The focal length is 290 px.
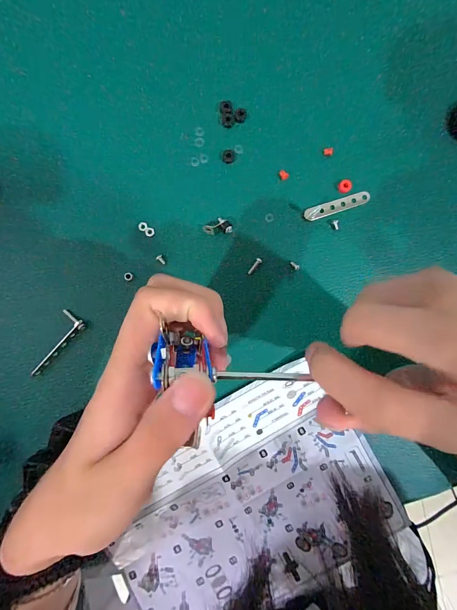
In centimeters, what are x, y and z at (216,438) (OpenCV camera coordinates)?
(-1.0, 10.9, 24.0)

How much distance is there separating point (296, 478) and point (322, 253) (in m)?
0.190

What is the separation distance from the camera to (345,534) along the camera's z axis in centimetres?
24.2

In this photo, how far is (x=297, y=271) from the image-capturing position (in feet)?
0.793

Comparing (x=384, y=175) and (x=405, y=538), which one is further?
(x=405, y=538)

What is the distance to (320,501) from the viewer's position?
0.247 meters

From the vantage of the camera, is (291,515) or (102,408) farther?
(291,515)

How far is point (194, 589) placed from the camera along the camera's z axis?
0.245 metres

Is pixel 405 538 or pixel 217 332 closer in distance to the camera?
pixel 217 332

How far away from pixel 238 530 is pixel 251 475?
5.0cm

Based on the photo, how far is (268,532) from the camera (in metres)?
0.249

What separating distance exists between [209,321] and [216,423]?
14.7cm

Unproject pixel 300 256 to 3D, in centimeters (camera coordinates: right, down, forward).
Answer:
(6.1, -4.1, 24.2)

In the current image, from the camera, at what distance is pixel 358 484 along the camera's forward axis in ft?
0.805

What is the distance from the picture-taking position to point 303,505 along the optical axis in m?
0.248

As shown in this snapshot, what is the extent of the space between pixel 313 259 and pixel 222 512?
0.225 metres

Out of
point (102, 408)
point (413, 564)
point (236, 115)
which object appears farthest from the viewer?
point (413, 564)

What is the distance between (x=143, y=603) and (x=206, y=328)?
0.883ft

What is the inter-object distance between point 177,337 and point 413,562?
1.383 feet

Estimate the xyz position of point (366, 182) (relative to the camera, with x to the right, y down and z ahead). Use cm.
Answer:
(12.0, -10.6, 24.7)

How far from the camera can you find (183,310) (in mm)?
122

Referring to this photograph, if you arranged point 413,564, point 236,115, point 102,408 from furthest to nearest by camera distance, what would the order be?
1. point 413,564
2. point 236,115
3. point 102,408

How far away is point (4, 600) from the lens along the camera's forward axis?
14.9 centimetres
